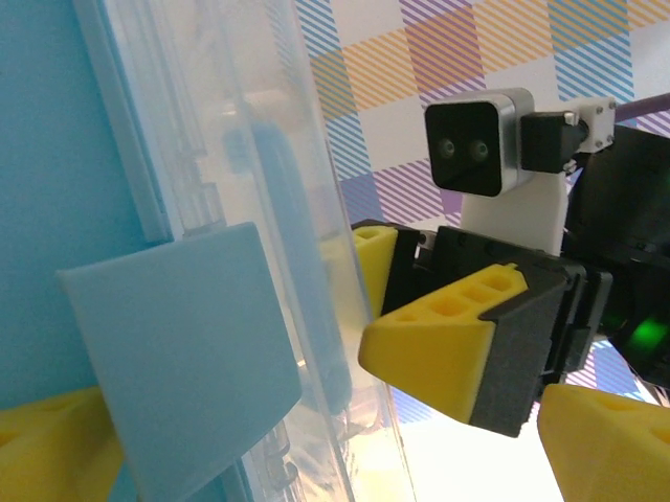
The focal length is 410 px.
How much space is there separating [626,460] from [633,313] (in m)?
0.204

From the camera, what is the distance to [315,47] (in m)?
0.568

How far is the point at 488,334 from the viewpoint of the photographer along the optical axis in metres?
0.119

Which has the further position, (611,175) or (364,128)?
(364,128)

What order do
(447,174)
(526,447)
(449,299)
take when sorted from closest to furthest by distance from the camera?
(449,299), (447,174), (526,447)

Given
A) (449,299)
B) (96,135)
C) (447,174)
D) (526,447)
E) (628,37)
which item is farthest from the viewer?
(526,447)

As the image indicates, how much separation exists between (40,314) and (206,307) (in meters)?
0.037

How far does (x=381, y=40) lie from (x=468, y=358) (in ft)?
1.771

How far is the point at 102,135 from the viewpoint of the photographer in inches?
3.71

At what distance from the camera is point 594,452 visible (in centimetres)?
7.5

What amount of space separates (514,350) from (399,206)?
1.633 feet

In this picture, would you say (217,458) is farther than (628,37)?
No

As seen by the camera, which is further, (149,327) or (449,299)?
(449,299)

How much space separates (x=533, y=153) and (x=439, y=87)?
442 millimetres

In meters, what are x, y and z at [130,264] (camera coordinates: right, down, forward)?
(-0.037, 0.002, 0.075)

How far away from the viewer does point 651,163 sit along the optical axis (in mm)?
195

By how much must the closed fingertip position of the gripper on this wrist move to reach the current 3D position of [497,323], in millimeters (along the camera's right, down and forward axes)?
(48, -14, 27)

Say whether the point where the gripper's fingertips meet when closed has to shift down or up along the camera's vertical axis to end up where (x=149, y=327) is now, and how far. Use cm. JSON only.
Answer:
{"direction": "up", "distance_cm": 2.1}

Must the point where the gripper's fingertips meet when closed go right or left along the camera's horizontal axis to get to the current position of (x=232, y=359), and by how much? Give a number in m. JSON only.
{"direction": "left", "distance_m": 0.022}

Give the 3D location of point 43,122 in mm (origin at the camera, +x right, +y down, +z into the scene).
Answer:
(-61, -28, 87)

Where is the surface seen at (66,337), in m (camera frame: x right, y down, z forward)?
(-0.058, 0.019, 0.090)

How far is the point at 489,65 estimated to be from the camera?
1.782ft

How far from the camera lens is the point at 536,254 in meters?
0.159

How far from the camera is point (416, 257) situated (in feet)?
0.729

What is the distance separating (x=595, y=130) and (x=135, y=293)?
179 mm

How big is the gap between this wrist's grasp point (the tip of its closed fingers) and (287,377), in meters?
0.016

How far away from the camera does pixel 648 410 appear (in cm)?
7.5
